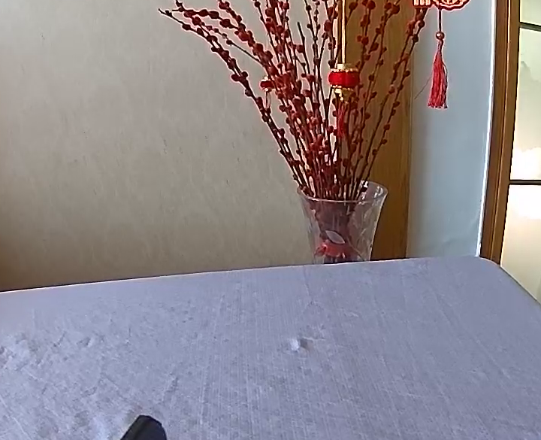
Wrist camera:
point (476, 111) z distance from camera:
38.3 inches
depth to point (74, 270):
42.5 inches
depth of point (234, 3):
35.8 inches
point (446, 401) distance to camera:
11.2 inches
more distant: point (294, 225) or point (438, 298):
point (294, 225)
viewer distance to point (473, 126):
38.7 inches
